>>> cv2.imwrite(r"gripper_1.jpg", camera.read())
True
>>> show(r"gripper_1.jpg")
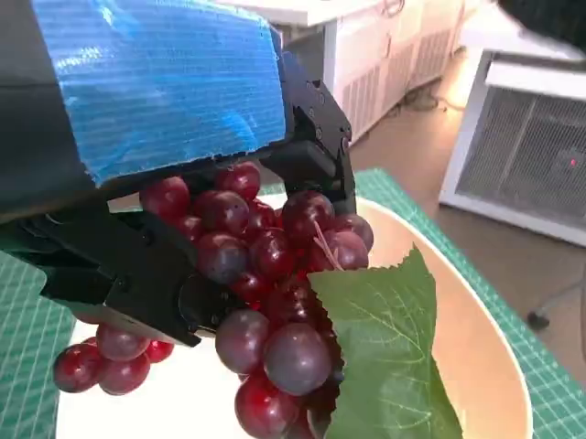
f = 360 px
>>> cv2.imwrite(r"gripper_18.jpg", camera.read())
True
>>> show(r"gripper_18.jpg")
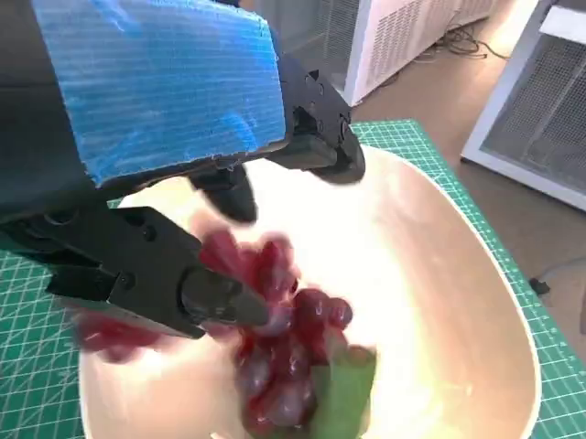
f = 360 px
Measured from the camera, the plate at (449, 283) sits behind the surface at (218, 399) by 4 cm.
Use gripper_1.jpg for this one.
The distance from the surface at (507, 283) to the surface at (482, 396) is 132 cm.
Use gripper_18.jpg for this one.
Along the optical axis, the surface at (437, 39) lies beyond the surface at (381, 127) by 192 cm.
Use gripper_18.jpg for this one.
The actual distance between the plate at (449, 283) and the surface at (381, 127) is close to 21 cm.
